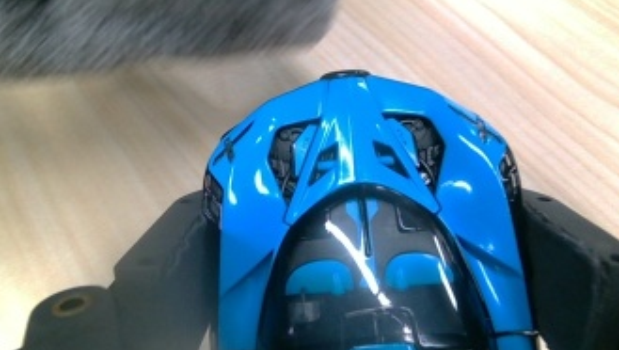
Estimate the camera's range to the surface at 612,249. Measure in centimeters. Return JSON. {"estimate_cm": 6.3}
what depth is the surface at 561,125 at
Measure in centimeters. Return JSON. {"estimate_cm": 17.2}
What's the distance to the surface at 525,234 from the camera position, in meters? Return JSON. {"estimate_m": 0.076}
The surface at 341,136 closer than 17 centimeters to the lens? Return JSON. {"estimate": true}
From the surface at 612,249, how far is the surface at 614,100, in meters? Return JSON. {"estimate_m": 0.147}
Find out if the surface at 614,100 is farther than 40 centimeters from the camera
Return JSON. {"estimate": false}
